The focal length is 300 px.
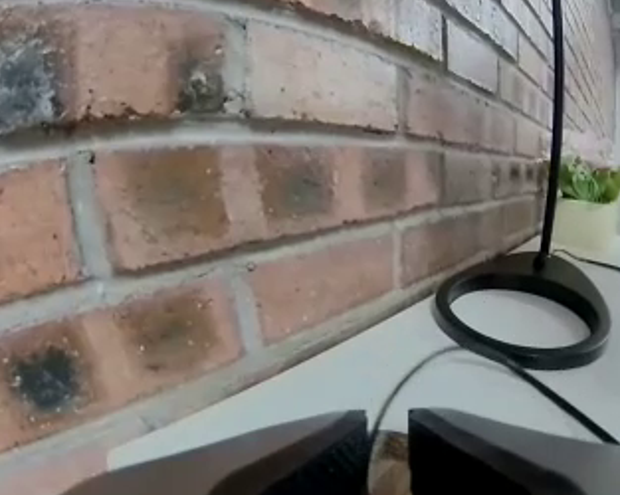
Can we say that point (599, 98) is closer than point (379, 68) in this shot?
No

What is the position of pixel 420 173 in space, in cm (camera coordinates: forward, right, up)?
(21.9, 8.5, 5.9)

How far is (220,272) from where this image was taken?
14.6cm

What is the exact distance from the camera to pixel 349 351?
18.6 centimetres

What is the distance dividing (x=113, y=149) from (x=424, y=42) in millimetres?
216

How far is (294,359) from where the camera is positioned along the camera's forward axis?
0.588 feet

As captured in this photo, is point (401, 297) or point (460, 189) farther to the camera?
point (460, 189)

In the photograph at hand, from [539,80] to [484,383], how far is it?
0.49 meters

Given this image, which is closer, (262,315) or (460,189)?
(262,315)

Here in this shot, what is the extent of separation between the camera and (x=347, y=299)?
0.20m

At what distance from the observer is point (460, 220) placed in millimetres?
271

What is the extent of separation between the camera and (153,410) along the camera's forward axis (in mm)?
134

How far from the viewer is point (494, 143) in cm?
28.8

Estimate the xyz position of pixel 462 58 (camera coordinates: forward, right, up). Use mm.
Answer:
(224, 130, 176)

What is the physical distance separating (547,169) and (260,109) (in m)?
0.48

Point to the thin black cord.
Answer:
[551, 396]

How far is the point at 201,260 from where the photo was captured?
0.457ft

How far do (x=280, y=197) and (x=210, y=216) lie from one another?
3.7 cm
